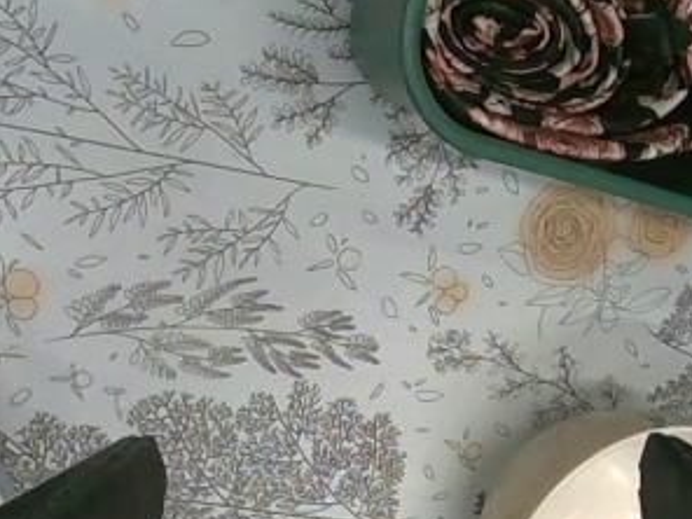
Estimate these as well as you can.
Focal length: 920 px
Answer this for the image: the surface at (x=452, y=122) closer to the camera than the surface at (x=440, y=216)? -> yep
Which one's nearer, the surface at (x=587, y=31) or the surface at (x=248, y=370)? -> The nearer one is the surface at (x=587, y=31).
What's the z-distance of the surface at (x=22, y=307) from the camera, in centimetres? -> The depth is 29.5 cm.
